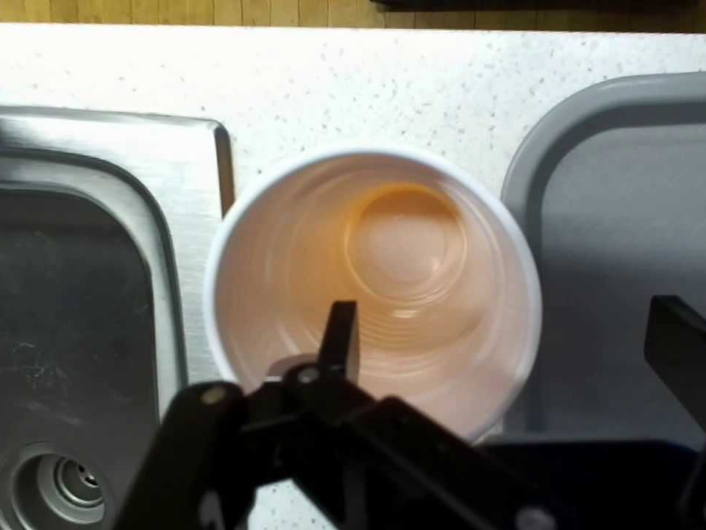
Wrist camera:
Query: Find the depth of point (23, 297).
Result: Approximately 0.454 m.
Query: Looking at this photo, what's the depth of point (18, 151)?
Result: Approximately 0.287 m.
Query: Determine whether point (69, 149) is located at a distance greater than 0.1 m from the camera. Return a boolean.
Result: True
